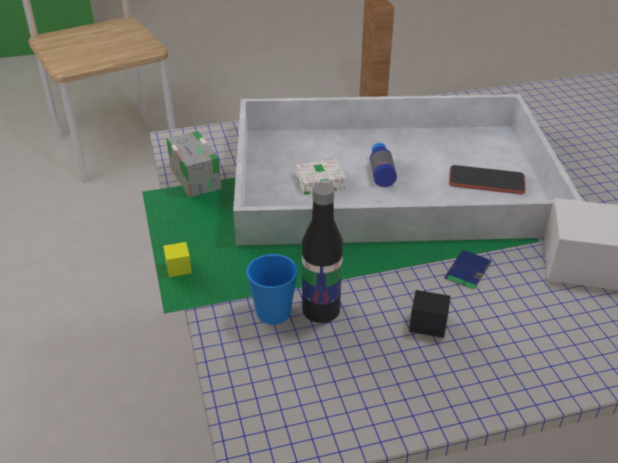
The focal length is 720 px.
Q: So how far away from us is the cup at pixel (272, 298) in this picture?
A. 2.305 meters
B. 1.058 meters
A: B
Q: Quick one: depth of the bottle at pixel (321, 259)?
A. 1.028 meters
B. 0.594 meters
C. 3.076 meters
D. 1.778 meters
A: A
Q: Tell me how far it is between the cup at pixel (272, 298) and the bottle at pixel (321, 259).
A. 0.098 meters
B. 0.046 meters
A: A
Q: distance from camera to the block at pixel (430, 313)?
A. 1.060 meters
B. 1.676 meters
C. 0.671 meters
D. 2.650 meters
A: A
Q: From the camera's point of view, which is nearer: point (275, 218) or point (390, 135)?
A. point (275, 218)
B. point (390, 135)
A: A
